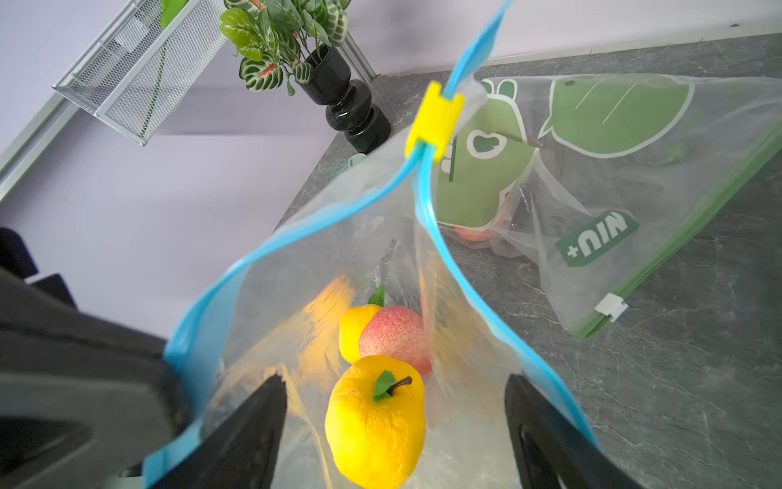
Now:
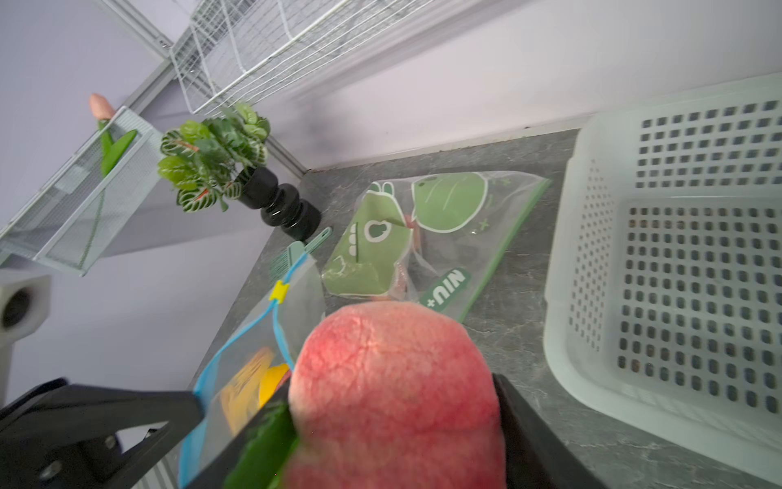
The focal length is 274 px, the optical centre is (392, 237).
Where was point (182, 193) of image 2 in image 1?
[246, 63]
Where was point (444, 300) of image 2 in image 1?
[592, 251]
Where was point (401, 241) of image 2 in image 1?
[519, 163]
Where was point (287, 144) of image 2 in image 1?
[358, 38]
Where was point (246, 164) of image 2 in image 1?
[319, 40]
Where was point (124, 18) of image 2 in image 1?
out of view
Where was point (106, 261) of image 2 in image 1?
[167, 140]
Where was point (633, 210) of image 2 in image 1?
out of view
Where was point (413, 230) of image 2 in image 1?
[540, 149]
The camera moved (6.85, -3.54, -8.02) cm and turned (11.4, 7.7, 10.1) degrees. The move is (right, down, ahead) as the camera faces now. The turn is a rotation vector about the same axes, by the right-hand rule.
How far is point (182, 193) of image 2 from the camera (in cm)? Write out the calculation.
In image 1: (246, 63)
Lens distortion: small, but non-square pixels can throw off triangulation
Depth by eye ≈ 46.4 cm
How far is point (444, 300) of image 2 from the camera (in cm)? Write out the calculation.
In image 1: (592, 251)
Lens distortion: small
With the camera's turn undone = (592, 251) rotated by (-11.4, -7.7, -10.1) degrees = (547, 273)
Shift in x = 547 - 444 = 103 px
Pixels from centre = 547 - 392 = 155 px
Depth = (focal length × move right - pixels from centre × move ahead) / shift = (274 × 6.85 - 155 × (-8.02)) / 103 = (1876.9 - (-1243.1)) / 103 = 3120 / 103 = 30.3 cm
